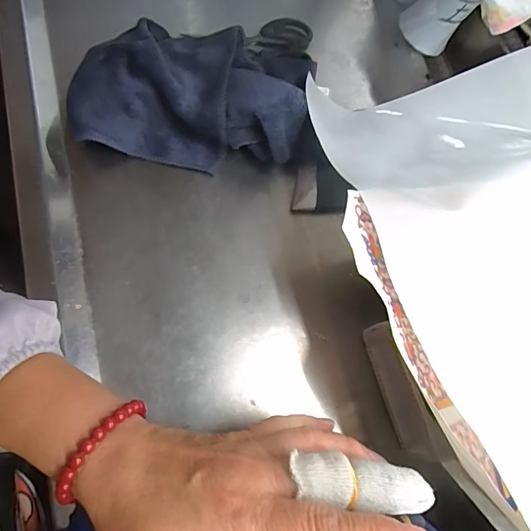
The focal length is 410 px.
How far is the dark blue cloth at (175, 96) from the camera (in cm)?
36.3
